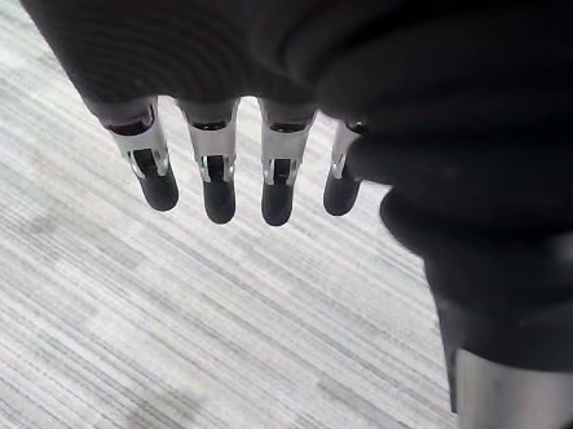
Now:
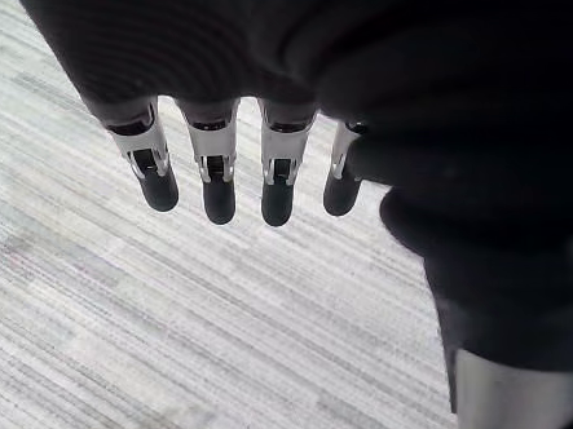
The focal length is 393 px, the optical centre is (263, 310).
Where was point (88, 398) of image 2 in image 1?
[109, 370]
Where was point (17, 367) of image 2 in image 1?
[45, 339]
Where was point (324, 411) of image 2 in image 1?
[322, 392]
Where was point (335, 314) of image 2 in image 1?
[339, 303]
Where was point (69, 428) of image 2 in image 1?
[91, 396]
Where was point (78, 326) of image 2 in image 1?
[100, 304]
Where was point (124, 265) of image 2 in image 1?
[143, 248]
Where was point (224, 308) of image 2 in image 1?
[235, 292]
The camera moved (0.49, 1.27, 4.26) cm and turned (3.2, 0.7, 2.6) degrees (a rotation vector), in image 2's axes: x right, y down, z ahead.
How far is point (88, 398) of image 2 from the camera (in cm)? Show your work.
Match in image 1: (109, 370)
Lens distortion: small
Corrected for the turn = (109, 370) rotated by (-3.2, -0.7, -2.6) degrees = (105, 400)
Shift in x = 105 - 88 = 17 px
Pixels from centre = 105 - 263 = -158 px
Depth = (focal length * move right - pixels from centre * move ahead) / shift = (393 * 0.49 - (-158) * 4.26) / 17 = (192.57 - (-673.08)) / 17 = 865.65 / 17 = 50.9 cm
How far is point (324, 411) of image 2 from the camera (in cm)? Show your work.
Match in image 1: (322, 392)
Lens distortion: small
Corrected for the turn = (322, 392) rotated by (-3.2, -0.7, -2.6) degrees = (322, 412)
Shift in x = 322 - 324 = -2 px, too small to triangulate
Depth by eye ≈ 53.7 cm
